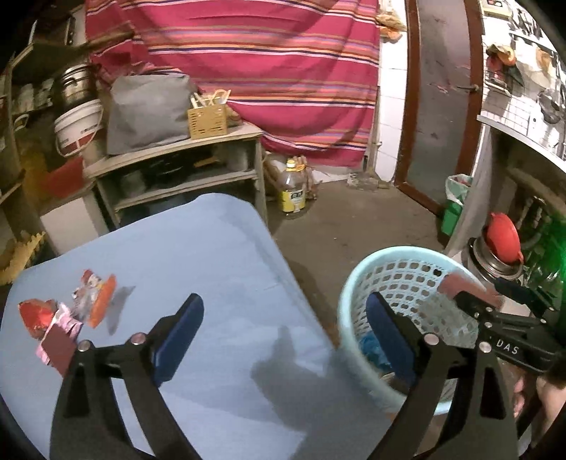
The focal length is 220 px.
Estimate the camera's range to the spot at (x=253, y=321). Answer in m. Maybe 0.234 m.
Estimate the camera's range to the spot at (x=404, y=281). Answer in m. Maybe 0.324 m.
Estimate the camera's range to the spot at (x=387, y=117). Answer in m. Maybe 1.413 m.
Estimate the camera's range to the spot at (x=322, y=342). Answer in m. Maybe 0.211 m.
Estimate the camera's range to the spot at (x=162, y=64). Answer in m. Maybe 0.751 m.
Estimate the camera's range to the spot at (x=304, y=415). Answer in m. Maybe 0.147 m.
